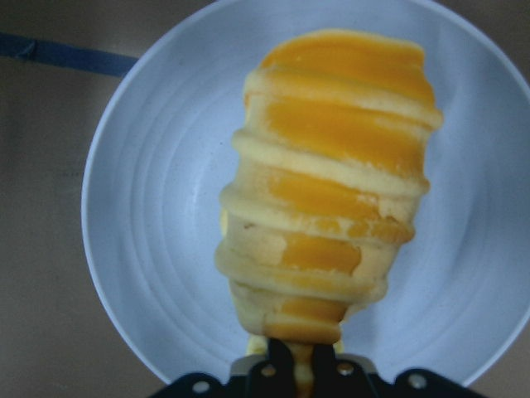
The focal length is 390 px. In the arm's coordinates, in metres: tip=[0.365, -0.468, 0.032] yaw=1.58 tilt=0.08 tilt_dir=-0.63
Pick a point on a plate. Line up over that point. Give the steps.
Plate: at (453, 310)
Spot straight below the gripper: (293, 299)
Offset right in the image ~ 0.078 m
Offset up in the image ~ -0.004 m
Image right, in the arm's axes = (cos(yaw), sin(yaw)) = (cos(1.58), sin(1.58)) = (-0.009, 1.000)
Image up, in the arm's axes = (-sin(yaw), cos(yaw)) = (-1.000, -0.009)
Move = offset right * image right + offset up * image up = 0.078 * (-0.009, 1.000) + (-0.004) * (-1.000, -0.009) = (0.003, 0.078) m
New position = tip + move = (0.365, -0.468) + (0.003, 0.078) = (0.368, -0.390) m
Length of the move = sqrt(0.003**2 + 0.078**2) = 0.078 m
Lined up to begin with (within 0.02 m)? 0.078 >= 0.02, so no
